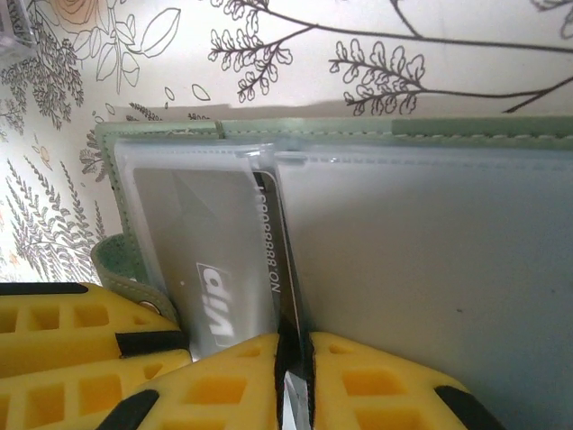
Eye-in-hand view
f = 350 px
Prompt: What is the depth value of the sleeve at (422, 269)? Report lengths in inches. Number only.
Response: 2.5

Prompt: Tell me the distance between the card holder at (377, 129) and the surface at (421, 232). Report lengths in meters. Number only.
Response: 0.021

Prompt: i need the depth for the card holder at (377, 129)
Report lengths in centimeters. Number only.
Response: 6.8

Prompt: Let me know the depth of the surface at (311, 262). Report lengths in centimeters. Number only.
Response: 7.8

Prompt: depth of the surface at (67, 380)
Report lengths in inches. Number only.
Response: 3.5

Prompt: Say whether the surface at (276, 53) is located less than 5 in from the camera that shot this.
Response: yes

